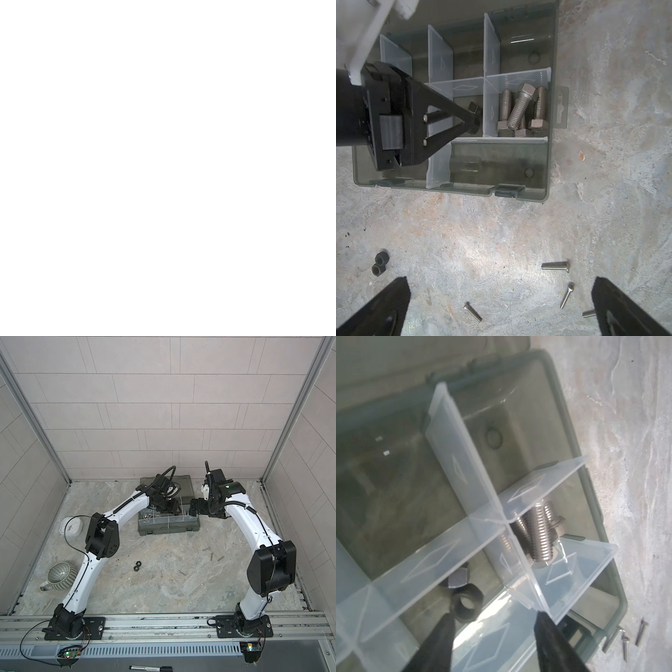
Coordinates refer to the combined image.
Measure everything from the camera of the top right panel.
In the wrist camera, up or down from the end effector centerline, how far is the thin screws at x=567, y=294? No need to be exact. Tell me briefly.
Looks like 16 centimetres down.
Should the end effector go left or right so it's aligned with the thin screws at x=567, y=294? Tell me briefly.
Looks like right.
Is the thin screws at x=567, y=294 still farther away than 15 centimetres along the line the tool tip is pointing? True or false?
False.
